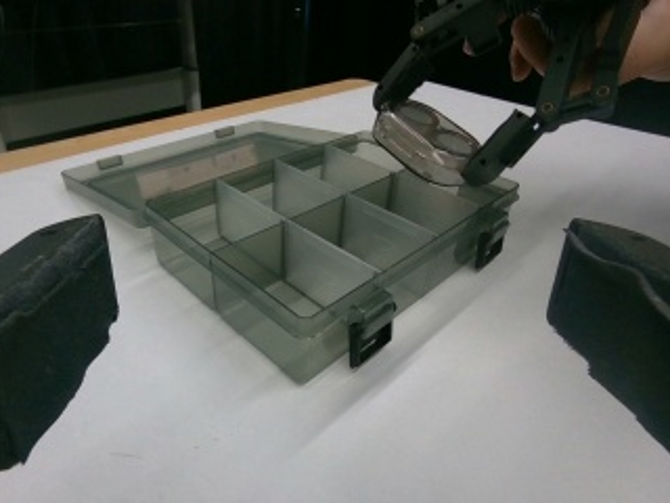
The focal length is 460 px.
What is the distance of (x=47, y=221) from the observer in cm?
29.8

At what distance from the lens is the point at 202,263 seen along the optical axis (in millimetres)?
212

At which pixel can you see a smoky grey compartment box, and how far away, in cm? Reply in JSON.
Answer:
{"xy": [296, 252], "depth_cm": 24.4}

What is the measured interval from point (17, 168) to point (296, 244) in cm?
32.0

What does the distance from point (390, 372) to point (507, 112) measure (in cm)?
47.4

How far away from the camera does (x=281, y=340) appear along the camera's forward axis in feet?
0.649

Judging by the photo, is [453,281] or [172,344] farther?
[453,281]

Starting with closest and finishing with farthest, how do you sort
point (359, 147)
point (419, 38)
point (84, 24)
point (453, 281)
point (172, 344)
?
point (172, 344) < point (419, 38) < point (453, 281) < point (359, 147) < point (84, 24)

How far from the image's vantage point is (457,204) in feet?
0.912

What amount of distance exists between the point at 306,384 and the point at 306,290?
0.061 metres

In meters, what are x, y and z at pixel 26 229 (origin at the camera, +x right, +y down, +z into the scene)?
(-0.207, -0.015, 0.288)

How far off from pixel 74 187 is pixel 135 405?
205 mm

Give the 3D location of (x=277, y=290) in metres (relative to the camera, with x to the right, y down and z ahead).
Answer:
(-0.033, 0.022, 0.256)

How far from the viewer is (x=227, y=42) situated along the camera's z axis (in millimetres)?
1249

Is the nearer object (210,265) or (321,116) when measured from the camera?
(210,265)

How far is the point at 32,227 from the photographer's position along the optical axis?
290mm

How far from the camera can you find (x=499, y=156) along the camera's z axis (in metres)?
0.228

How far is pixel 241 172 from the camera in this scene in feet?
0.945
